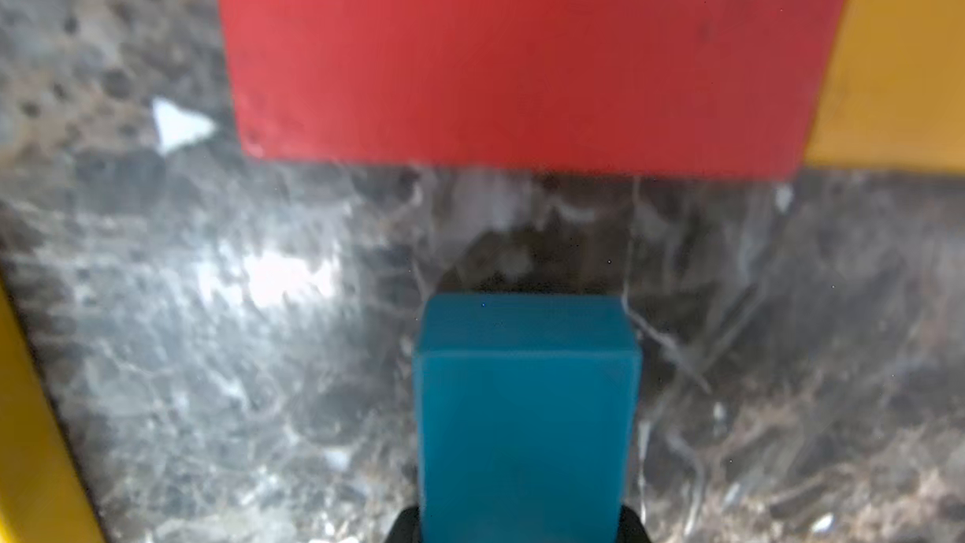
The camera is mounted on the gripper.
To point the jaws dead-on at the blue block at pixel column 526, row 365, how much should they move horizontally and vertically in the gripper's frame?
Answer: Right by 0.001 metres; up by 0.040 metres.
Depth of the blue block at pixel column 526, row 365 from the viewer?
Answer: 0.071 metres.
